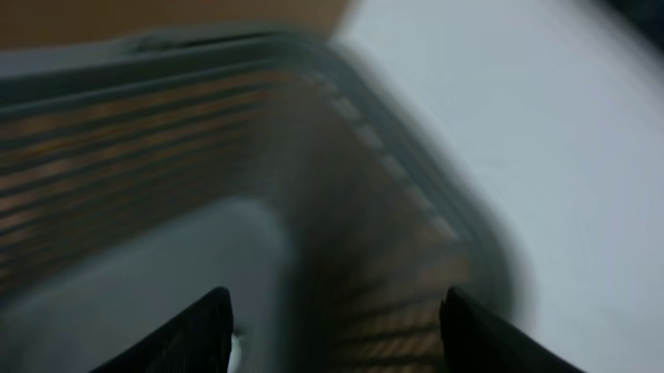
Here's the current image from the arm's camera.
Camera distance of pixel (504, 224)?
55.3 cm
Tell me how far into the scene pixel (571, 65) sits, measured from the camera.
41.6 cm
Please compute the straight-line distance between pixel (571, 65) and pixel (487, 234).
29.4 cm
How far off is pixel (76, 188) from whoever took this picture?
26.4 cm
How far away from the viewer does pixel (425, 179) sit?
29.3 cm
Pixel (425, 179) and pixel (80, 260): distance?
35.3 cm
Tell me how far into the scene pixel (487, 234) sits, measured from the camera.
27.2 cm
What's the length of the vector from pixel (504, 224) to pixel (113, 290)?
55.3 cm
